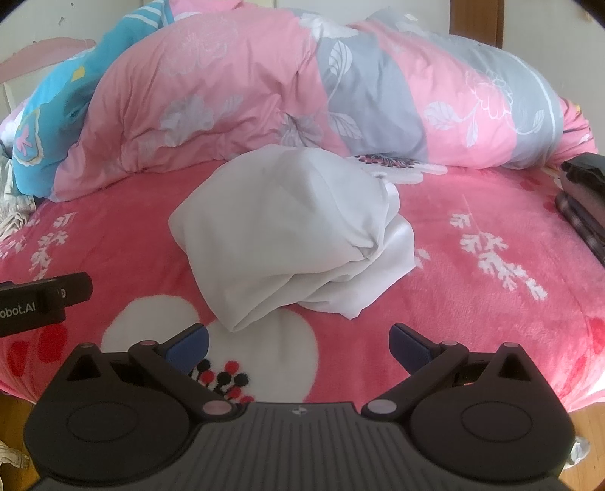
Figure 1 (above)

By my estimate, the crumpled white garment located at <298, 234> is 184mm from the camera.
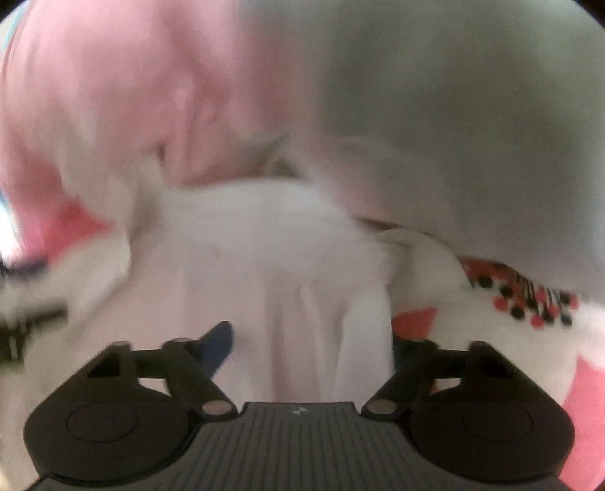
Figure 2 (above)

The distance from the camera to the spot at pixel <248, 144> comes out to 187mm.
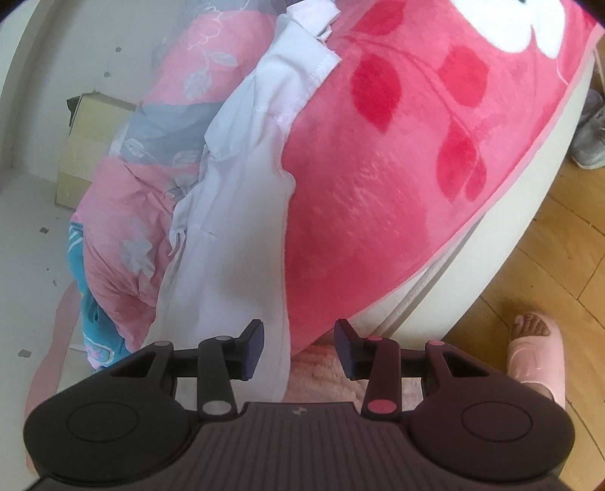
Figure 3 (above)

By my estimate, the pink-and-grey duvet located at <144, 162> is 500mm from the camera.
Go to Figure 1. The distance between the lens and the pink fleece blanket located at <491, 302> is 228mm.
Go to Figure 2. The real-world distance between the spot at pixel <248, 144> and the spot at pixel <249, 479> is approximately 194mm.
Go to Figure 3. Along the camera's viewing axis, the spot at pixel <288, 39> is 156mm out.
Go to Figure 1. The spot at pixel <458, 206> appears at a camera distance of 360mm.
